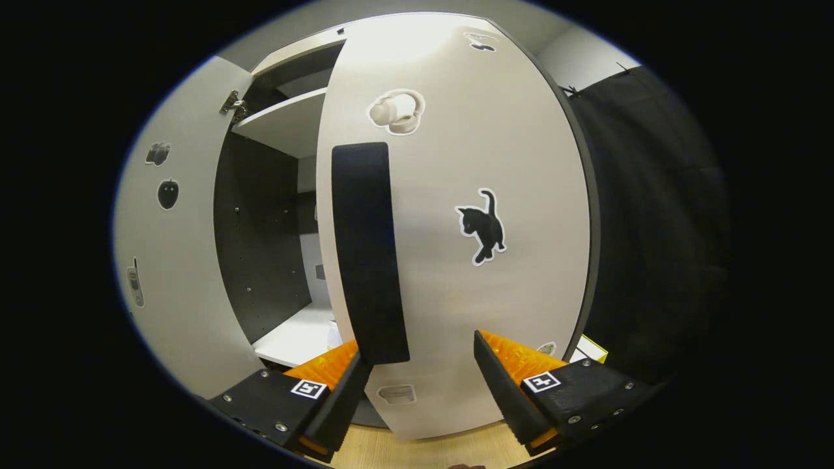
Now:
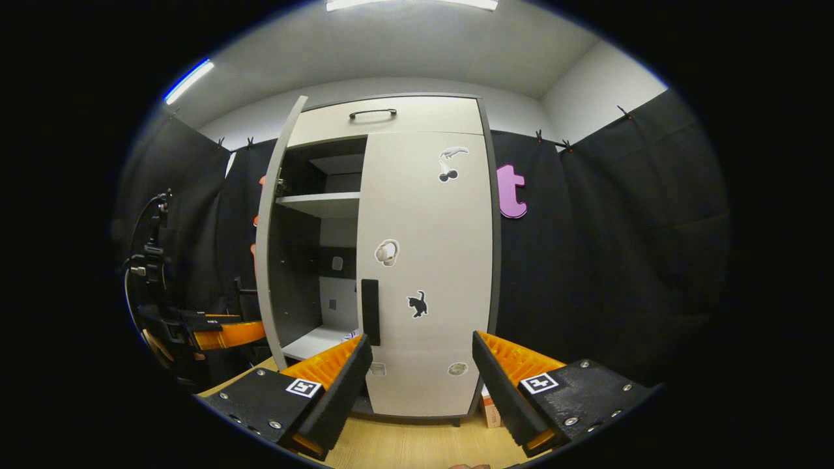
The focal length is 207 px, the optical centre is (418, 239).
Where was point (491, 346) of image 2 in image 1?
on the gripper
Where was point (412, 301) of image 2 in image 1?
[469, 217]
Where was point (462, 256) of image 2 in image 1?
[546, 128]
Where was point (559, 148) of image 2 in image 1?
[568, 90]
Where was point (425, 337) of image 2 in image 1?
[502, 302]
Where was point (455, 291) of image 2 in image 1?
[552, 191]
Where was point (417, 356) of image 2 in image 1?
hidden
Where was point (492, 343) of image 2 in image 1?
on the gripper
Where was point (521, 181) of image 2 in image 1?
hidden
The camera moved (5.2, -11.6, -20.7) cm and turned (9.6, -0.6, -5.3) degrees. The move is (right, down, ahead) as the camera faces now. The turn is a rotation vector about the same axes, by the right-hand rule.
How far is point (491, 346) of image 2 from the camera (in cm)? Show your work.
Match in image 1: it moves with the camera, so can't triangulate
Estimated depth ~ 11.5 cm
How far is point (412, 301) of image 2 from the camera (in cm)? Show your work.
Match in image 1: (469, 217)
Lens distortion: too large to triangulate
Estimated depth ~ 35.6 cm
